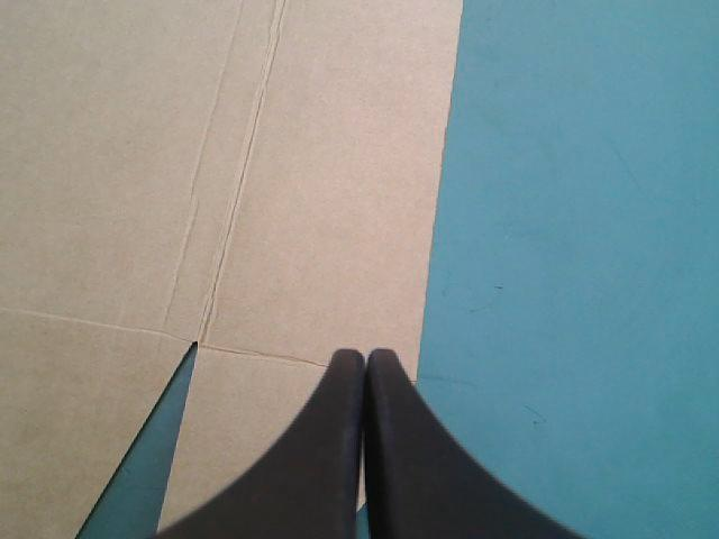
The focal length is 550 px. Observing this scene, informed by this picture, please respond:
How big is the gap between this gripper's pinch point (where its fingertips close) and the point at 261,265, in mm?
147

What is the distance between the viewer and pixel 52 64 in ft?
0.91

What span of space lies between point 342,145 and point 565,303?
0.451 ft

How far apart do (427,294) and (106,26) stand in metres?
0.21

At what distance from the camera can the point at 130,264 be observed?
25.3cm

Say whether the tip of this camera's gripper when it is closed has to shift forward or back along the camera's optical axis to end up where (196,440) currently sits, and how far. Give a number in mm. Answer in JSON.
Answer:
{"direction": "forward", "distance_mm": 112}

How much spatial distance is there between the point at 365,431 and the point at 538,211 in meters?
0.22

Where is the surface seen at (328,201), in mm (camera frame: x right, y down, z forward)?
(-15, -21, 275)

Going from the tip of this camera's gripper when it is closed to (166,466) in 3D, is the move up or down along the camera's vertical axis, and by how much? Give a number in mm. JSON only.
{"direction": "down", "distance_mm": 60}

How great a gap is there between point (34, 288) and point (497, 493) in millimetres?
236

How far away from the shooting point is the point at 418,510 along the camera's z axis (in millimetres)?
64

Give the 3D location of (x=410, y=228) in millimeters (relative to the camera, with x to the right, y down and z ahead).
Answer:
(26, -8, 277)

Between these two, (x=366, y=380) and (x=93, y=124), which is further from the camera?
(x=93, y=124)

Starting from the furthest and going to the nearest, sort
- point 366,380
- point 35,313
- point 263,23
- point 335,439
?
point 263,23
point 35,313
point 366,380
point 335,439

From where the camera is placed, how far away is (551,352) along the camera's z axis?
268mm

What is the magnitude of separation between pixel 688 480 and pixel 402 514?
0.846 ft

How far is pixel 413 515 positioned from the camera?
0.207 ft

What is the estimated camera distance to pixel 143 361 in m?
0.24

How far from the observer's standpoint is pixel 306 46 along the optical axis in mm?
300

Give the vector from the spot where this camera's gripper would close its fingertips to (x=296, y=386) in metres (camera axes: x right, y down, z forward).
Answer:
(-0.029, 0.031, 0.124)

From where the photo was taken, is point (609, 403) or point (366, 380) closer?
point (366, 380)

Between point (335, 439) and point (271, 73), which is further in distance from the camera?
point (271, 73)

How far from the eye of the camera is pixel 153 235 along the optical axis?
25.8 centimetres

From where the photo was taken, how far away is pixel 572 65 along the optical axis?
32.1 centimetres

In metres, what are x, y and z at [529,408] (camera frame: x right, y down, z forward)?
(0.079, 0.076, 0.258)

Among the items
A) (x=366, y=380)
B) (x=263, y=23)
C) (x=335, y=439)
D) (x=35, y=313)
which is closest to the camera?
(x=335, y=439)

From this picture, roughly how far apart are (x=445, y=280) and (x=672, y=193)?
14.0cm
